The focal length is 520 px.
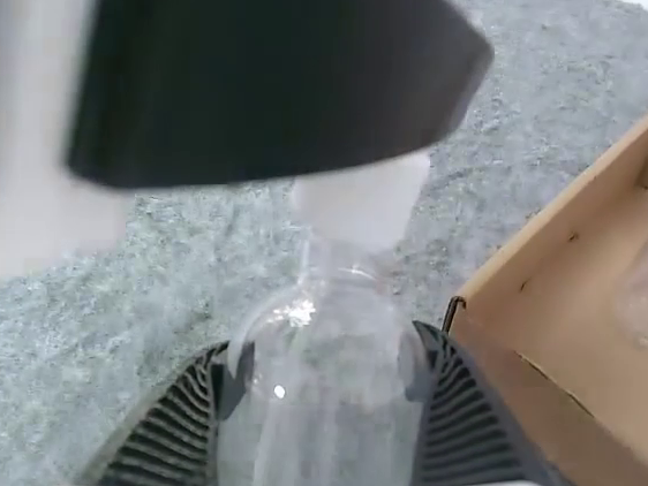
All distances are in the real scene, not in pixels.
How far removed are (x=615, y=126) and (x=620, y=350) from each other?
0.491ft

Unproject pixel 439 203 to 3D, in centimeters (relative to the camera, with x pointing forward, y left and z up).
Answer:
(26.8, -6.0, 2.1)

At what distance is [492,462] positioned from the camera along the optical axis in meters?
0.083

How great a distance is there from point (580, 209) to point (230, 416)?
17.8 cm

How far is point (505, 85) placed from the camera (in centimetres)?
32.5

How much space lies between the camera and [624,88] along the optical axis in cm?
32.0

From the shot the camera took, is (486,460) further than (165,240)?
No

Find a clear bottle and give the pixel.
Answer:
(321,412)

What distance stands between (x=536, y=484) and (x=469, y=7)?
0.378 metres

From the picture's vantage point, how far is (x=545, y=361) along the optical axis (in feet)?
0.702

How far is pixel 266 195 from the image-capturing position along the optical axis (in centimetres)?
27.5

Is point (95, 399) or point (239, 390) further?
point (95, 399)

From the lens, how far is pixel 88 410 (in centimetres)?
21.2

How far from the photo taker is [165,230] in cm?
26.4

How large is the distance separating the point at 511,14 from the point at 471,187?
179 millimetres

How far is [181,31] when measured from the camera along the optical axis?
2.85 inches

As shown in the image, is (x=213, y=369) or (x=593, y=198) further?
(x=593, y=198)

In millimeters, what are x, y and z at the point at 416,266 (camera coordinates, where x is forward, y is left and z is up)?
(245, -44, -11)
